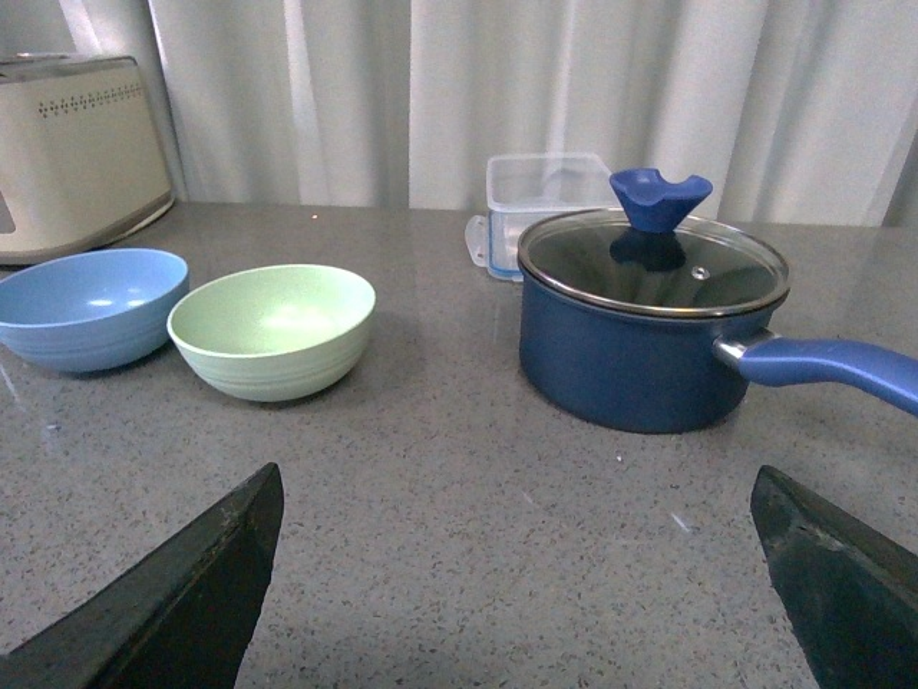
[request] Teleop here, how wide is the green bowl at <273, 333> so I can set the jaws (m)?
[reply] 0.118 m.
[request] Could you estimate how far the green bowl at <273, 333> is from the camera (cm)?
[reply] 44.3 cm.
